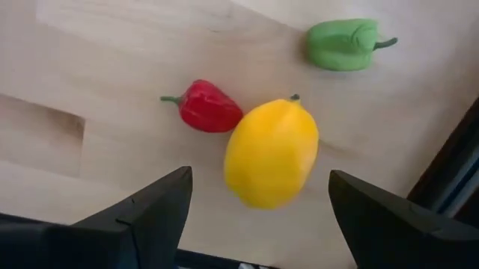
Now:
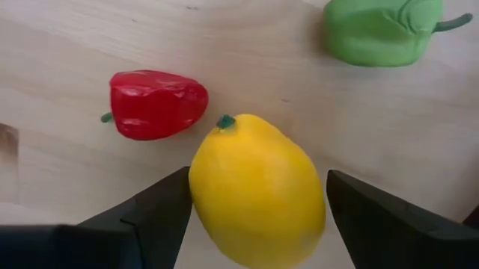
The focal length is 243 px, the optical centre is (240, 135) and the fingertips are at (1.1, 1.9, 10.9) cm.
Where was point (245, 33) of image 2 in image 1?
[252, 48]
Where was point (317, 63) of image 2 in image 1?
[302, 68]
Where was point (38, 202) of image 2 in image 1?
[93, 176]
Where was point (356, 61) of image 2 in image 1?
[328, 67]
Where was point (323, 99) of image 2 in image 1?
[307, 94]
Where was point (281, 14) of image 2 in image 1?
[277, 35]
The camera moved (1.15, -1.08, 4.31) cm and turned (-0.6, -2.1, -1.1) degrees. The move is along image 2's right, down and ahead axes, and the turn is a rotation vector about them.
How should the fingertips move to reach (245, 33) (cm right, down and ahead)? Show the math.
Same point in image 1: (252, 48)
Lens distortion: small
Without the rotation = (252, 48) rotated by (0.6, 2.1, 1.1) degrees = (263, 45)
Shift in x = 263 - 245 = 18 px
Pixels from centre = 263 - 240 = 23 px
Depth = (focal length * move right - pixels from centre * move ahead) / shift = (243 * 1.15 - 23 * 4.31) / 18 = (279.45 - 99.13) / 18 = 180.32 / 18 = 10.0 cm
Right of the camera = (x - centre x) * depth / focal length = (245 - 240) * 10.0 / 243 = 0.2 cm
Down from the camera = (y - centre y) * depth / focal length = (33 - 135) * 10.0 / 243 = -4.2 cm
From the fingertips = (right, down, depth) - fingertips = (0.2, -4.2, 10.0) - (1.1, 1.9, 10.9) = (-0.9, -6.1, -0.9) cm
Between the fingers? no
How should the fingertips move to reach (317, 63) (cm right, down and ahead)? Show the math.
Same point in image 1: (302, 68)
Lens distortion: small
Without the rotation = (302, 68) rotated by (0.6, 2.1, 1.1) degrees = (313, 66)
Shift in x = 313 - 317 = -4 px, too small to triangulate
Estimated depth ~ 10.3 cm
Right of the camera = (x - centre x) * depth / focal length = (317 - 240) * 10.3 / 243 = 3.3 cm
Down from the camera = (y - centre y) * depth / focal length = (63 - 135) * 10.3 / 243 = -3.1 cm
From the fingertips = (right, down, depth) - fingertips = (3.3, -3.1, 10.3) - (1.1, 1.9, 10.9) = (2.2, -5.0, -0.6) cm
Between the fingers? no
